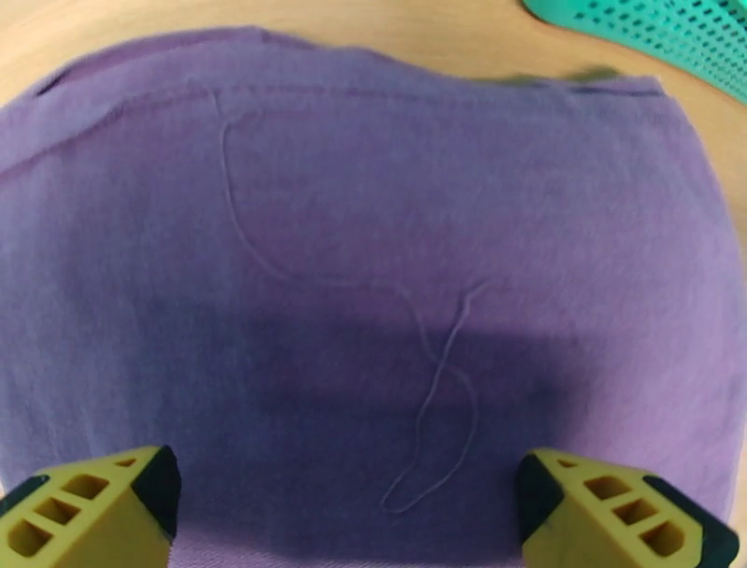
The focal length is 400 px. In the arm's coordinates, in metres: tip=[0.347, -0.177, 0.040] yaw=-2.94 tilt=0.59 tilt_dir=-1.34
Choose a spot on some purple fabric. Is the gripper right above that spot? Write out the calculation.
Purple fabric: at (418, 184)
Going straight down, the gripper lands at: (360, 470)
Error right in the picture ≈ 0.016 m
Error up in the picture ≈ 0.078 m
Picture right, in the arm's axes = (cos(yaw), sin(yaw)) = (cos(-2.94), sin(-2.94)) = (-0.980, -0.200)
Picture up, in the arm's axes = (-sin(yaw), cos(yaw)) = (0.200, -0.980)
Move = error right * picture right + error up * picture up = 0.016 * (-0.980, -0.200) + 0.078 * (0.200, -0.980) = (0.000, -0.080) m
Goal = tip + move = (0.347, -0.177) + (0.000, -0.080) = (0.347, -0.257) m
Distance to move = sqrt(0.000^2 + (-0.080)^2) = 0.080 m
Lined up (within 0.02 m)? 0.080 >= 0.02, so no
